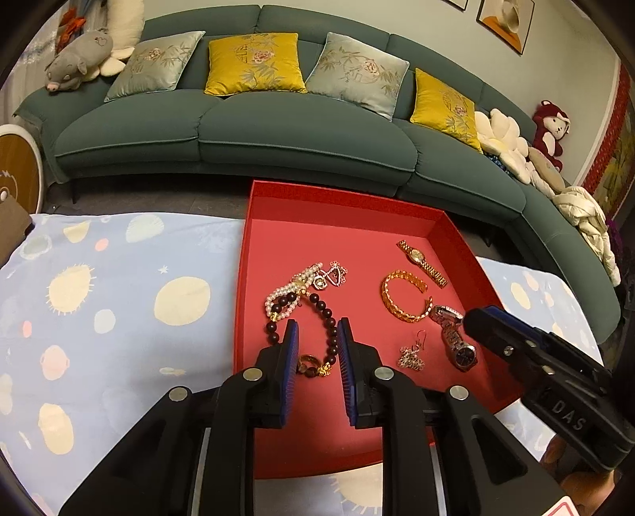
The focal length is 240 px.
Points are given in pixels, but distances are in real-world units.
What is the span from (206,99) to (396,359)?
3.080 ft

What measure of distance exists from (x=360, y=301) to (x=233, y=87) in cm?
96.5

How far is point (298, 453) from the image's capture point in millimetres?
126

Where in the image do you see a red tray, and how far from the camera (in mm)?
[341, 445], 135 mm

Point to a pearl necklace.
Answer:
(283, 296)

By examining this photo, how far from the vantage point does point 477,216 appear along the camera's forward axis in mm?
920

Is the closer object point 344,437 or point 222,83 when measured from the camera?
point 344,437

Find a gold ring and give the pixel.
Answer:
(308,363)

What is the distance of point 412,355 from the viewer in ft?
0.629

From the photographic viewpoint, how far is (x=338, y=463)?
0.118m

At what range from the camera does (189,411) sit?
5.7 centimetres

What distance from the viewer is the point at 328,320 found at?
19.4cm

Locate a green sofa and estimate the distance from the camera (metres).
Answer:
(278,131), 0.622 metres

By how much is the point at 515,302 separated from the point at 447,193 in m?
0.624

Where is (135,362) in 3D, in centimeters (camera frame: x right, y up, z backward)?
(-13.7, -7.1, -13.5)

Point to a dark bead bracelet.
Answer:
[330, 321]

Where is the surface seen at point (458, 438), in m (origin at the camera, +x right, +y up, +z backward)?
(0.037, -0.046, -0.046)

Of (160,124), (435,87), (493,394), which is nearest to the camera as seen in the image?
(493,394)

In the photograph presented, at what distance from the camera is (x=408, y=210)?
0.915 feet

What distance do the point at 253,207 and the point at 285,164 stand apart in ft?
1.653

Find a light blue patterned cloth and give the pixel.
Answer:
(99,317)

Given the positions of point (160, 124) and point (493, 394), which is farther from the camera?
point (160, 124)

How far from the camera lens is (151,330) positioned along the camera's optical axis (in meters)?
0.156
